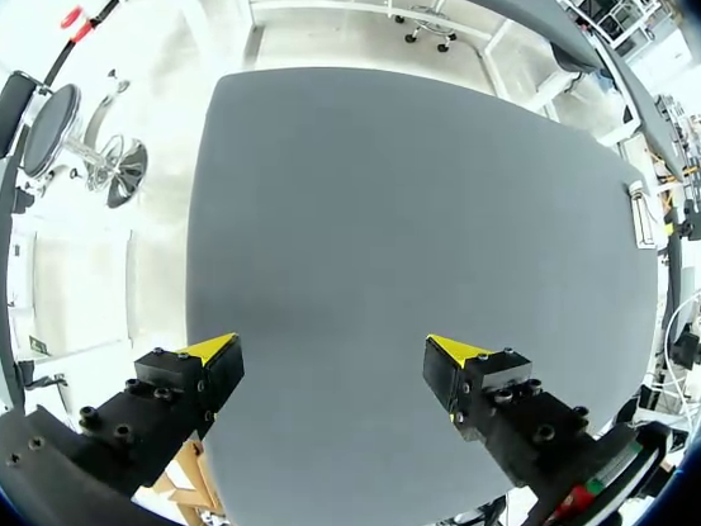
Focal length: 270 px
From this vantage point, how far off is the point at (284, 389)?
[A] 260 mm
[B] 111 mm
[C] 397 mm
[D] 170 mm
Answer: [A] 260 mm
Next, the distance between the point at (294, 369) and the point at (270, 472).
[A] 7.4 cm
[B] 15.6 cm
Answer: [B] 15.6 cm
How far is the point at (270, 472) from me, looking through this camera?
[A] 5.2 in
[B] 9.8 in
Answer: [B] 9.8 in
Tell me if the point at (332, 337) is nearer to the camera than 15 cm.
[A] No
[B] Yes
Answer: [A] No
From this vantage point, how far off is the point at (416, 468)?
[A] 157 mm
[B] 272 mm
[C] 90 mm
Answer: [B] 272 mm
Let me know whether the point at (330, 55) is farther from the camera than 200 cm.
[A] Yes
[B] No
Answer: [B] No
